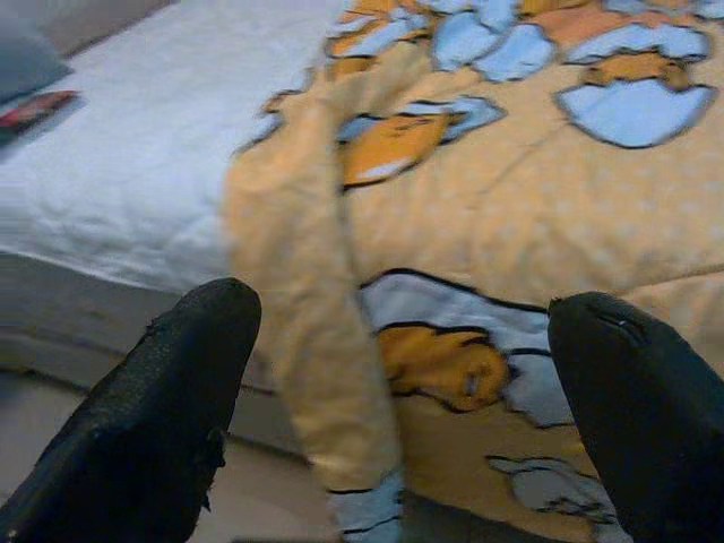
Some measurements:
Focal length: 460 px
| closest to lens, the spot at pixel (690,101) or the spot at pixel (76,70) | The spot at pixel (690,101). |
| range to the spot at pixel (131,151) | 654 mm. |
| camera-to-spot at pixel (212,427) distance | 76 mm. |
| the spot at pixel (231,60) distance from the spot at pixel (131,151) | 295 mm. |
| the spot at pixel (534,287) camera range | 382 mm. |
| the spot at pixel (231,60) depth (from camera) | 838 mm. |
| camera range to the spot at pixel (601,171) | 397 mm. |
